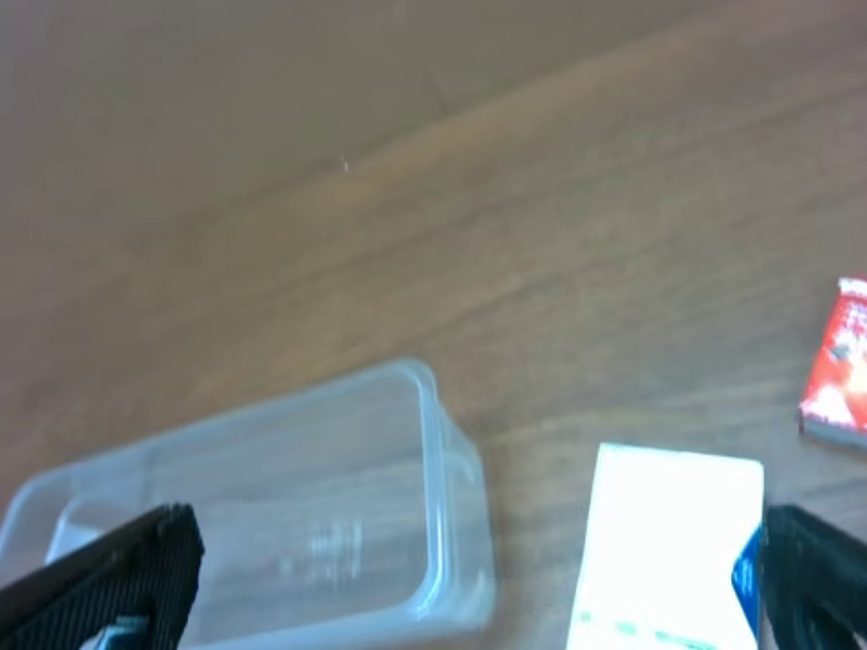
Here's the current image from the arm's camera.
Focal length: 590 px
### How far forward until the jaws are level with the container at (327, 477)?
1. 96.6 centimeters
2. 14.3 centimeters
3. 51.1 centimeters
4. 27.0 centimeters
4.

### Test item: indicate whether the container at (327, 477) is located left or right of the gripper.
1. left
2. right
1.

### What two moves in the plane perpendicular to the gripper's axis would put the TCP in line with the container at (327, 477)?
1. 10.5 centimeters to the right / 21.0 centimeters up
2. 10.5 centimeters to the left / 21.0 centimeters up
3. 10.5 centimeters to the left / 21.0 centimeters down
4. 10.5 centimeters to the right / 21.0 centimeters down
3.

